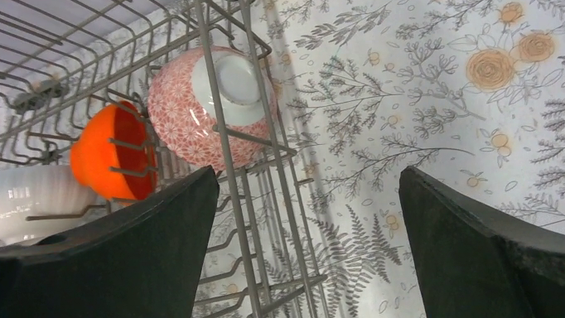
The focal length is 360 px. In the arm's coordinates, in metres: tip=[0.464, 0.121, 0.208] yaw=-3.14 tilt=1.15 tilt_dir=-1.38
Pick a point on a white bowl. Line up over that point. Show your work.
White bowl: pixel (9, 195)
Going straight down, the gripper lands at: (393, 197)
Offset right in the picture: about -0.331 m
Offset up in the picture: about 0.002 m
Picture right, in the arm's axes = (cos(yaw), sin(yaw)) = (cos(-3.14), sin(-3.14)) = (-1.000, -0.002)
Picture up, in the arm's axes = (-sin(yaw), cos(yaw)) = (0.002, -1.000)
Move = offset right * picture right + offset up * picture up = -0.331 * (-1.000, -0.002) + 0.002 * (0.002, -1.000) = (0.331, -0.001) m
Target = tip + move = (0.464, 0.121) + (0.331, -0.001) = (0.795, 0.120) m
Distance to move = sqrt(0.331^2 + (-0.001)^2) = 0.331 m
Lined up already (within 0.02 m)? 0.331 >= 0.02, so no
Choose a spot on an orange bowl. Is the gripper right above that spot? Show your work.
Orange bowl: pixel (99, 156)
Going straight down, the gripper lands at: (393, 197)
Offset right in the picture: about -0.240 m
Offset up in the picture: about 0.036 m
Picture right, in the arm's axes = (cos(yaw), sin(yaw)) = (cos(-3.14), sin(-3.14)) = (-1.000, -0.002)
Picture up, in the arm's axes = (-sin(yaw), cos(yaw)) = (0.002, -1.000)
Move = offset right * picture right + offset up * picture up = -0.240 * (-1.000, -0.002) + 0.036 * (0.002, -1.000) = (0.240, -0.036) m
Target = tip + move = (0.464, 0.121) + (0.240, -0.036) = (0.704, 0.085) m
Distance to move = sqrt(0.240^2 + (-0.036)^2) = 0.243 m
Lined up (within 0.02 m)? 0.243 >= 0.02, so no
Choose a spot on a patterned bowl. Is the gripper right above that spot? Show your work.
Patterned bowl: pixel (180, 101)
Going straight down, the gripper lands at: (393, 197)
Offset right in the picture: about -0.135 m
Offset up in the picture: about 0.069 m
Picture right, in the arm's axes = (cos(yaw), sin(yaw)) = (cos(-3.14), sin(-3.14)) = (-1.000, -0.002)
Picture up, in the arm's axes = (-sin(yaw), cos(yaw)) = (0.002, -1.000)
Move = offset right * picture right + offset up * picture up = -0.135 * (-1.000, -0.002) + 0.069 * (0.002, -1.000) = (0.135, -0.069) m
Target = tip + move = (0.464, 0.121) + (0.135, -0.069) = (0.599, 0.052) m
Distance to move = sqrt(0.135^2 + (-0.069)^2) = 0.152 m
Lined up (within 0.02 m)? 0.152 >= 0.02, so no
